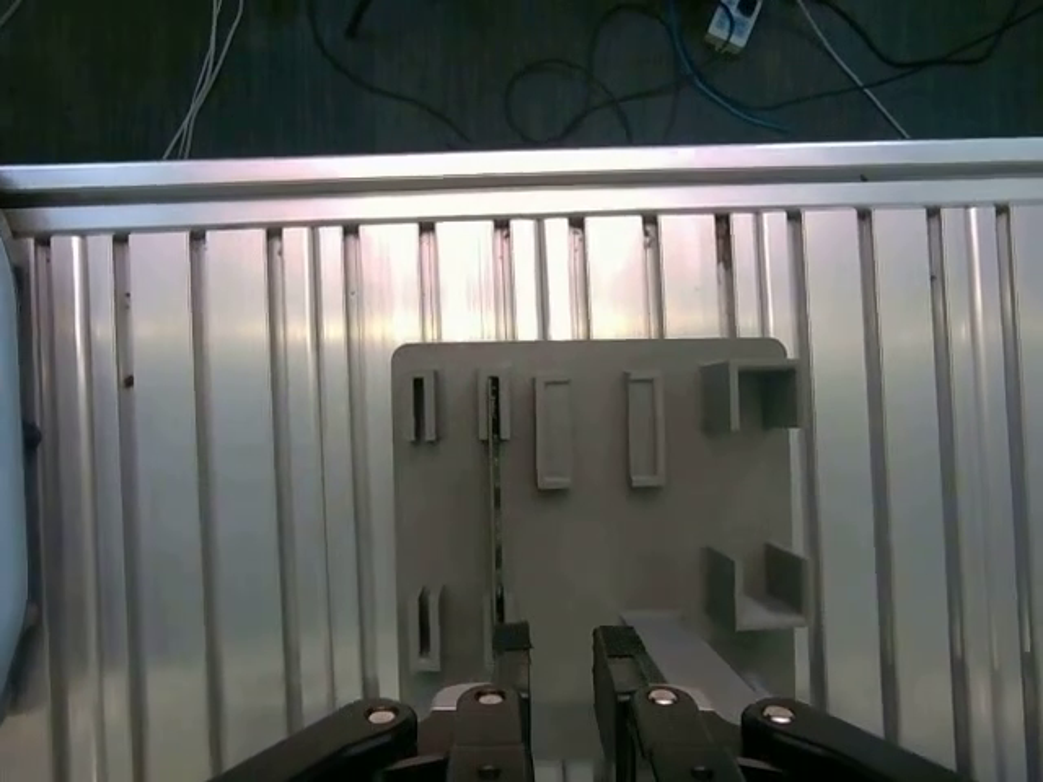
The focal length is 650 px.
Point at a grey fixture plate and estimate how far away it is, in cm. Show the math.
Position in the image: (639, 465)
Edges: (397, 527), (791, 520)
Apparent size = √((791 − 397)² + (527 − 520)²) = 394 px
Real size ≈ 20.4 cm
Distance = focal length × real size ÷ apparent size = 650 × 20.4 ÷ 394 = 33.7 cm
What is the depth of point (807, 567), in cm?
30.0
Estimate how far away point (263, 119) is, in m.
1.141
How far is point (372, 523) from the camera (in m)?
0.336
